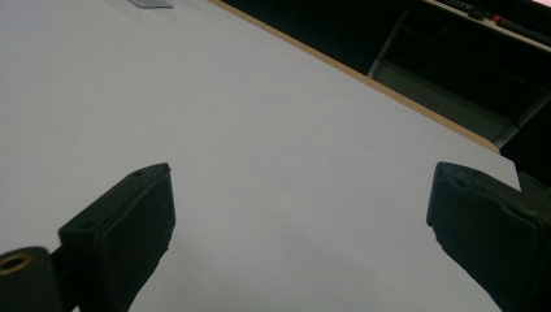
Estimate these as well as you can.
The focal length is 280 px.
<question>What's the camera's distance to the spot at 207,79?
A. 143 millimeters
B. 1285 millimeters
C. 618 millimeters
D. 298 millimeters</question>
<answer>D</answer>
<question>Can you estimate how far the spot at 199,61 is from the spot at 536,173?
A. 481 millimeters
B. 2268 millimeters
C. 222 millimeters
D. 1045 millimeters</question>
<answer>B</answer>
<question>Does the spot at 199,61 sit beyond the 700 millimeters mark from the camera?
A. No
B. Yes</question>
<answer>A</answer>
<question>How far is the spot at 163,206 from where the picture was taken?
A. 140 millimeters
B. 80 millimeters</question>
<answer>B</answer>
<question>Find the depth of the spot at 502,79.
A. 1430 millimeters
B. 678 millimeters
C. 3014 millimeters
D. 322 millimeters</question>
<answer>A</answer>
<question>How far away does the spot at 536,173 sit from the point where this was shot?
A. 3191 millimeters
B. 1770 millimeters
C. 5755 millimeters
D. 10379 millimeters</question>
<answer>B</answer>
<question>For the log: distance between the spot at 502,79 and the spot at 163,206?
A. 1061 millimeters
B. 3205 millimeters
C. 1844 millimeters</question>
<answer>C</answer>
